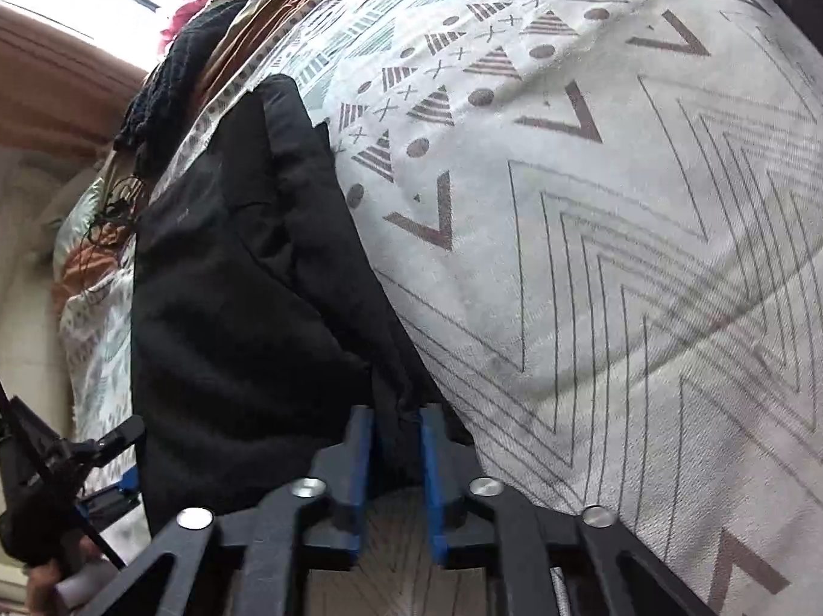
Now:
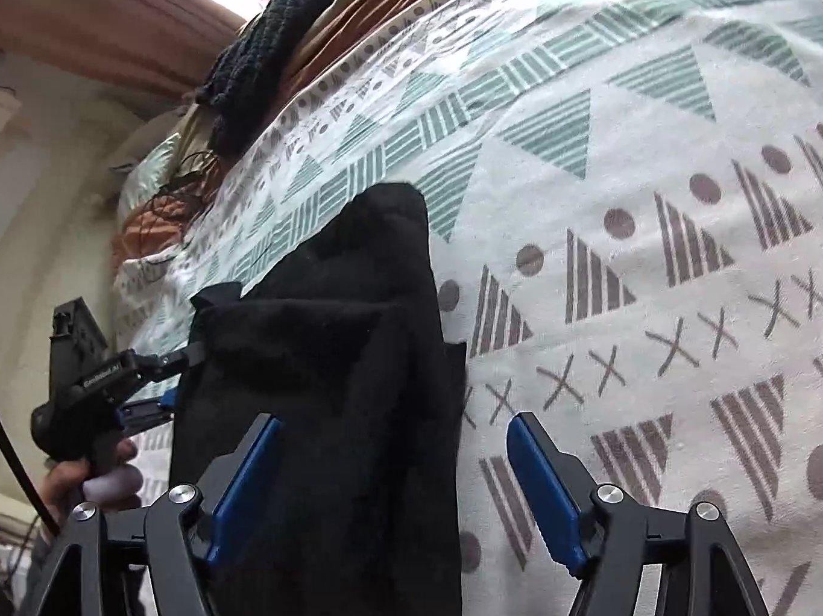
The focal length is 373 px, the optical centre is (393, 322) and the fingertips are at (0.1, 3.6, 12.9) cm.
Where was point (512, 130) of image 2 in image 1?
[352, 52]
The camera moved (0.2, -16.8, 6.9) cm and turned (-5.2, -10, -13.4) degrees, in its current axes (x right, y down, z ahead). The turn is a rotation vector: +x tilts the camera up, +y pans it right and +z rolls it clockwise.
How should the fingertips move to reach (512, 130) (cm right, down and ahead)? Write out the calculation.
In image 1: (352, 52)
Lens distortion: too large to triangulate
Estimated depth ≈ 19.3 cm
Right of the camera ≈ 7.1 cm
Down from the camera ≈ -11.5 cm
From the fingertips = (right, down, depth) - fingertips = (7.1, -11.5, 19.3) - (0.1, 3.6, 12.9) = (7.0, -15.1, 6.4) cm
Between the fingers? no
